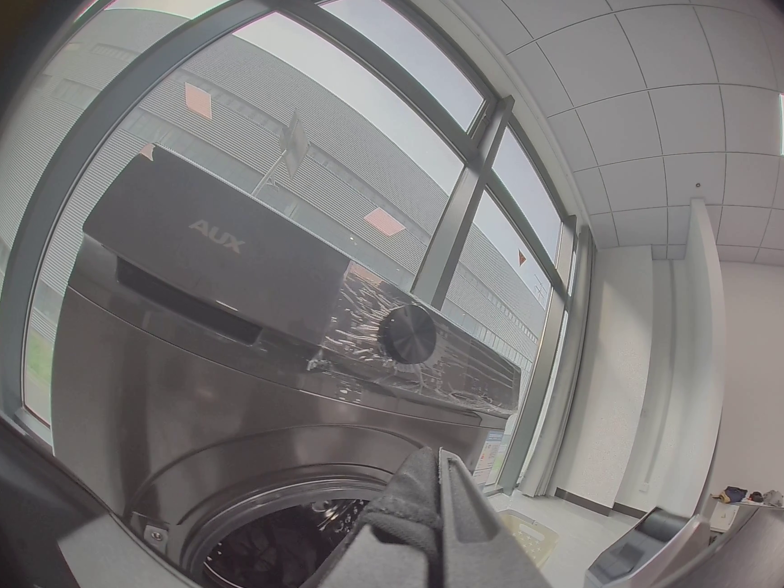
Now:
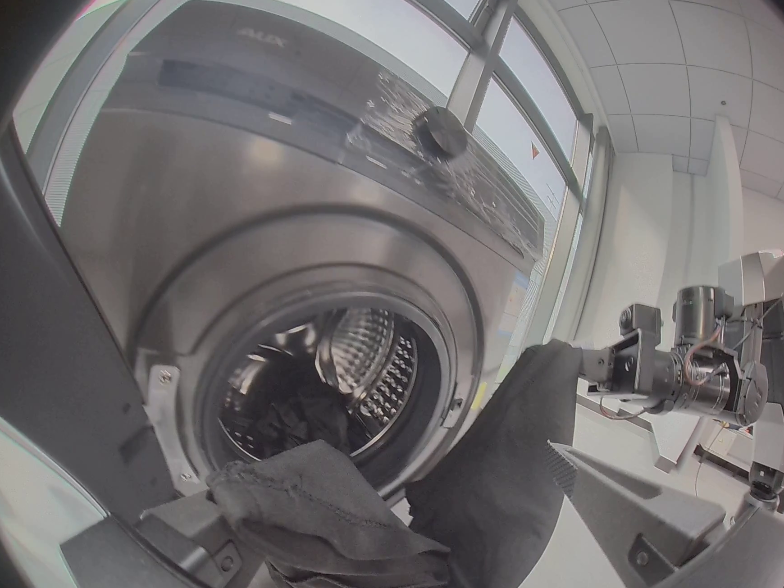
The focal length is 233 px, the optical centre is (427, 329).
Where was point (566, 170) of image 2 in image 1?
[551, 272]
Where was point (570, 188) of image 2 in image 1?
[555, 289]
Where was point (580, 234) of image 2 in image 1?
[566, 333]
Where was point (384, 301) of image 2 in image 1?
[346, 493]
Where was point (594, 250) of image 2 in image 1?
[581, 347]
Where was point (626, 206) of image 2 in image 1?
[609, 300]
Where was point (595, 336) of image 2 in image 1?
[585, 432]
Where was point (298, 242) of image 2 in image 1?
[263, 455]
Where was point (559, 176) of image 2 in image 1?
[544, 279]
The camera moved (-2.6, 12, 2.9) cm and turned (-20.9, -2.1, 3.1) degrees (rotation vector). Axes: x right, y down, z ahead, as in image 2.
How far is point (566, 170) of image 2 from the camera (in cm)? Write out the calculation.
In image 1: (551, 272)
Lens distortion: too large to triangulate
Estimated depth ≈ 157.5 cm
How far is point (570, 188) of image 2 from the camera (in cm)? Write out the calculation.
In image 1: (555, 289)
Lens distortion: too large to triangulate
Estimated depth ≈ 175.8 cm
